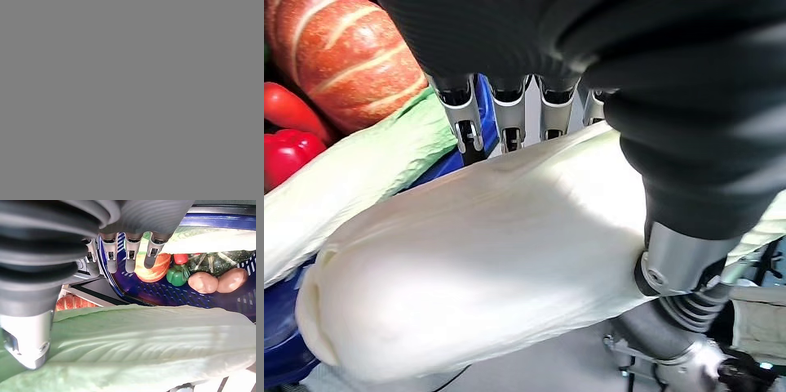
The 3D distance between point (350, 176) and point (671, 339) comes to 0.316 meters.
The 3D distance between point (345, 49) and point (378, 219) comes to 0.265 meters.
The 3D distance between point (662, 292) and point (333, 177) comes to 0.294 meters.
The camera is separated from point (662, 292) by 0.098 meters.
